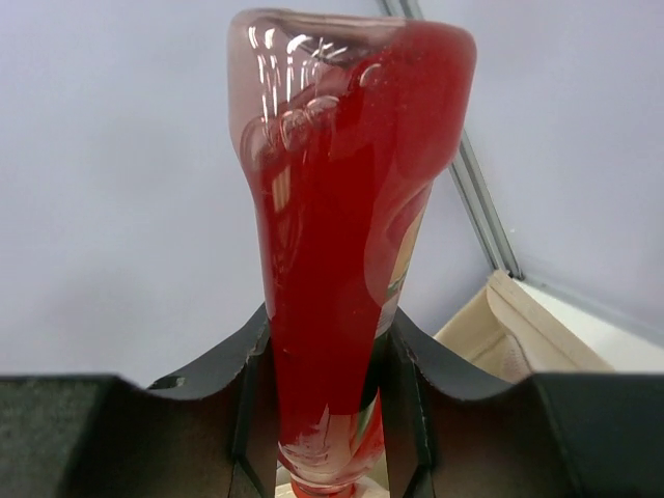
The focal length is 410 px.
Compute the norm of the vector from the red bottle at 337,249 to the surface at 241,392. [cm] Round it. 3 centimeters.
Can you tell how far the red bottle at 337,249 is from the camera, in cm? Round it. 8 centimeters.
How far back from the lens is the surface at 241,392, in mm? 73 millimeters.
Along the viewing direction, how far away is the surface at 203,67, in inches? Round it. 17 inches.
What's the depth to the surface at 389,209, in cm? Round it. 8 centimeters.
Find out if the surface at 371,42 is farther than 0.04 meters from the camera Yes.
